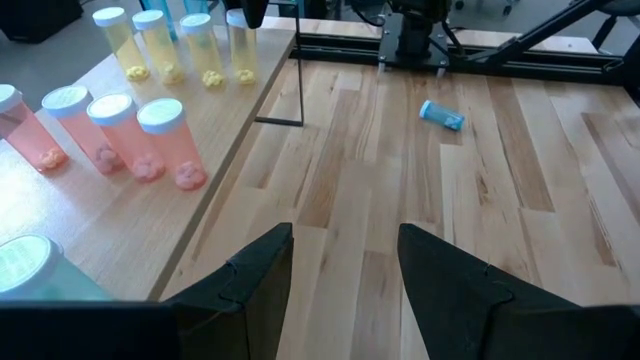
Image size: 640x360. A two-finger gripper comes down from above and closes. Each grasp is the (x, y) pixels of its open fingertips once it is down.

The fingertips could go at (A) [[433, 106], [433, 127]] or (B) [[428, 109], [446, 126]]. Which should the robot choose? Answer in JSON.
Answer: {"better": "A", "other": "finger_hits_object"}

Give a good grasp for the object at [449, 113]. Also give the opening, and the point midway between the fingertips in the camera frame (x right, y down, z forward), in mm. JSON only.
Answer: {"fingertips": [[416, 109], [467, 128]], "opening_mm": 82, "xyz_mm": [183, -98, 496]}

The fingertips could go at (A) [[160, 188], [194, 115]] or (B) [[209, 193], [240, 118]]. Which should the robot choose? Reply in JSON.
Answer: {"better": "A", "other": "misses"}

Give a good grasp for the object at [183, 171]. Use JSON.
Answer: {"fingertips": [[148, 183], [201, 119]]}

